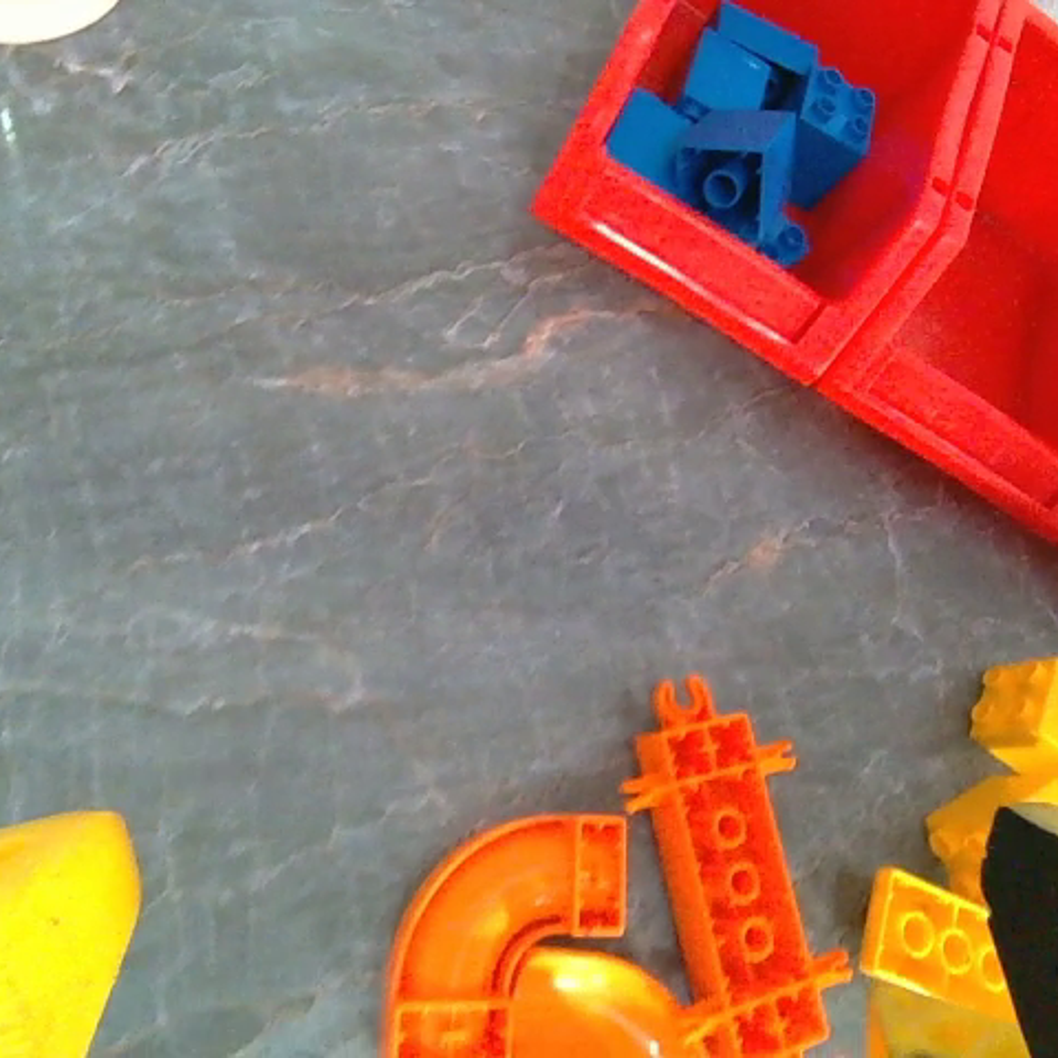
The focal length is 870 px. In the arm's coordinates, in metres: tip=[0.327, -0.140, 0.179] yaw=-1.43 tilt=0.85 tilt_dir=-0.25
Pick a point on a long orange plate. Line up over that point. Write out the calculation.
Long orange plate: at (728, 862)
Where the gripper would land: (324, 833)
Offset right in the image ≈ 0.116 m
Offset up in the image ≈ -0.010 m
Image right, in the arm's axes = (cos(yaw), sin(yaw)) = (cos(-1.43), sin(-1.43)) = (0.140, -0.990)
Image up, in the arm's axes = (-sin(yaw), cos(yaw)) = (0.990, 0.140)
Move = offset right × image right + offset up × image up = 0.116 × (0.140, -0.990) + (-0.010) × (0.990, 0.140) = (0.006, -0.116) m
New position = tip + move = (0.327, -0.140) + (0.006, -0.116) = (0.333, -0.256) m
Length of the move = √(0.006² + (-0.116)²) = 0.116 m
Already lined up (within 0.02 m)? 0.116 ≥ 0.02, so no
